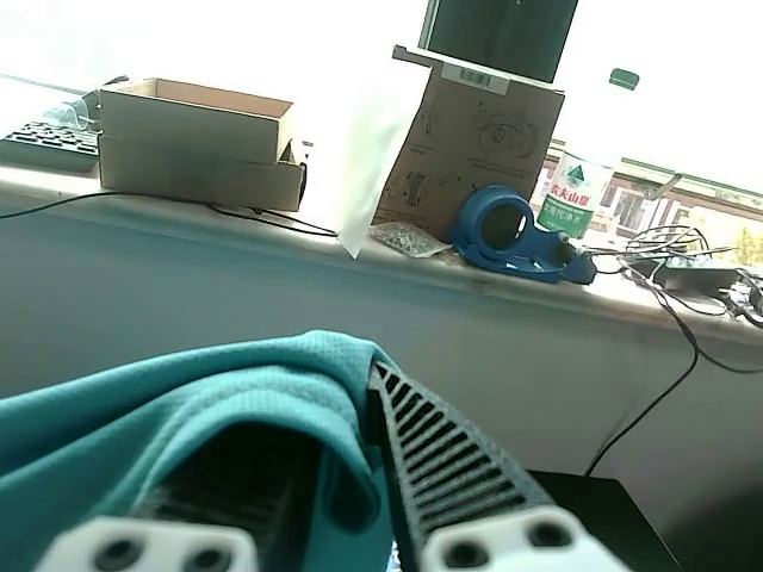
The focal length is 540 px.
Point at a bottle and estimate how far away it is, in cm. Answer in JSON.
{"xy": [589, 161], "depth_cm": 61.1}
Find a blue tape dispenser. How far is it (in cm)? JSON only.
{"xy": [541, 255], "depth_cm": 61.2}
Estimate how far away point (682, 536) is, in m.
0.78
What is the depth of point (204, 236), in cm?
53.3
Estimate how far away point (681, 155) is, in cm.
95.7
